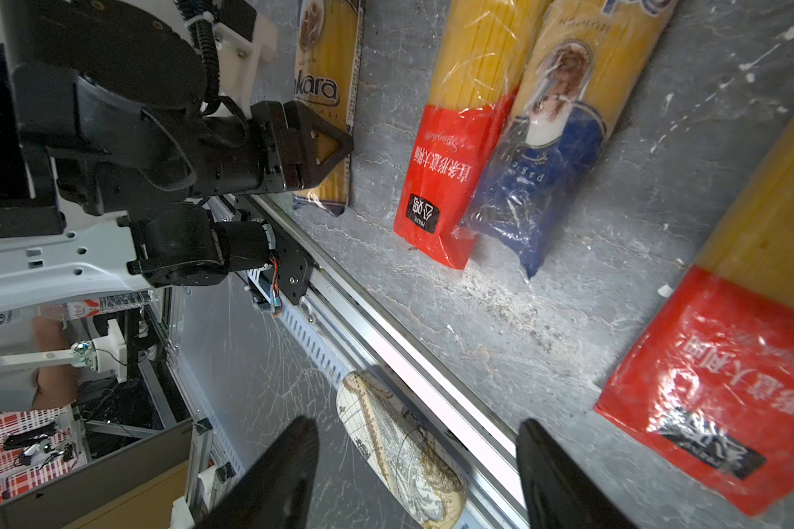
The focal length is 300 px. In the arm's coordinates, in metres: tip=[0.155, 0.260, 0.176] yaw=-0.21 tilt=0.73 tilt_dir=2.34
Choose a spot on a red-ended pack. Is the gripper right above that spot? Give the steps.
Red-ended pack: at (738, 388)
Spot straight below the gripper: (544, 312)
Error right in the image ≈ 0.097 m
Error up in the image ≈ -0.013 m
Image right, in the arm's axes = (cos(yaw), sin(yaw)) = (cos(-0.21), sin(-0.21)) = (0.978, -0.208)
Image up, in the arm's axes = (-sin(yaw), cos(yaw)) = (0.208, 0.978)
Move = error right · image right + error up · image up = 0.097 · (0.978, -0.208) + (-0.013) · (0.208, 0.978) = (0.092, -0.033) m
Target = tip + move = (0.155, 0.260) + (0.092, -0.033) = (0.247, 0.227) m
Distance to move = √(0.092² + (-0.033)²) = 0.098 m
Lined up (within 0.02 m)? 0.098 ≥ 0.02, so no
